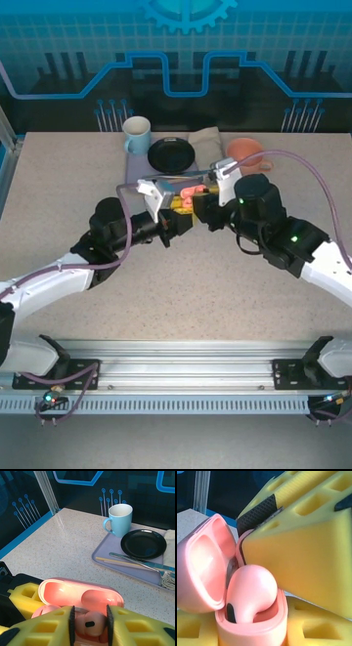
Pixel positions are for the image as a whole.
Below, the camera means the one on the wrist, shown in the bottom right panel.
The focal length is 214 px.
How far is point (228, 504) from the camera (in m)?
0.810
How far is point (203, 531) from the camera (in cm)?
7.2
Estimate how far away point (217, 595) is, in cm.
6.1
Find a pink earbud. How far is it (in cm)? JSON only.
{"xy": [250, 591], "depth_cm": 5.8}
